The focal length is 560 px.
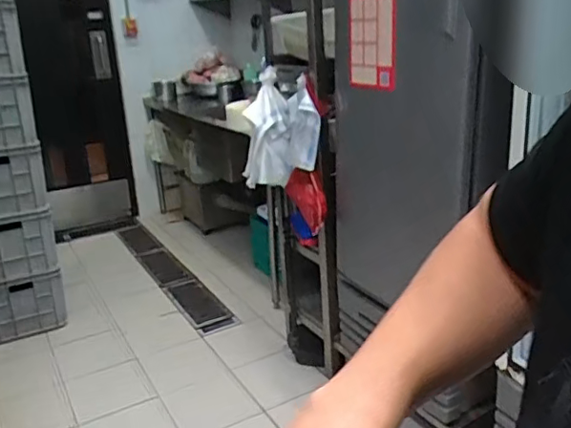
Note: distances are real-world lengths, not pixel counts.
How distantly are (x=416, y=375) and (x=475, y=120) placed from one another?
3.536ft

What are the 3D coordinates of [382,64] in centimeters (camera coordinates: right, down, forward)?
(25.3, -39.1, 147.7)

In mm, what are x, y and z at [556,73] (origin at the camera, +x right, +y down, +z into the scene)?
(569, -296, 1187)

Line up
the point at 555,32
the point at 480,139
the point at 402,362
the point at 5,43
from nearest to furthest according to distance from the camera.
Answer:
the point at 402,362 < the point at 555,32 < the point at 480,139 < the point at 5,43

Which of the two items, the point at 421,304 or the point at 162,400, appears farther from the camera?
the point at 162,400

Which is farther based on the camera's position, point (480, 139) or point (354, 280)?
point (354, 280)

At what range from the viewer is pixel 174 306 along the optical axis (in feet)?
9.439

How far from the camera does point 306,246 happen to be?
212.5 centimetres

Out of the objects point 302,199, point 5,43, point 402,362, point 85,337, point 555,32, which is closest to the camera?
point 402,362

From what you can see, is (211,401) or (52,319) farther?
(52,319)

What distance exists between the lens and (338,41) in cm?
175.1

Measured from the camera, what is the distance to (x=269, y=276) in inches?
116.74

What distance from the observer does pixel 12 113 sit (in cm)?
228.1

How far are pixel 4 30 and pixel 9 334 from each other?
1.304m

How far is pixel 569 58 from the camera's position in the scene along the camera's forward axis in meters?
1.174

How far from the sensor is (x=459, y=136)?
7.146 ft

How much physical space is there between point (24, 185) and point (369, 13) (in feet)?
5.580

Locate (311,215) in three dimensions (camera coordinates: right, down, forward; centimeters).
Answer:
(8.9, 0.5, 192.5)

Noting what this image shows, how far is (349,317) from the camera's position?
200.1 centimetres

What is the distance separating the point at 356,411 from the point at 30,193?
2.393 metres

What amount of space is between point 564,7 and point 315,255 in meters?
1.267

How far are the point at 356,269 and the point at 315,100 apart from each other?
2.273 ft

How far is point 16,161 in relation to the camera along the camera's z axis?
238.2 cm
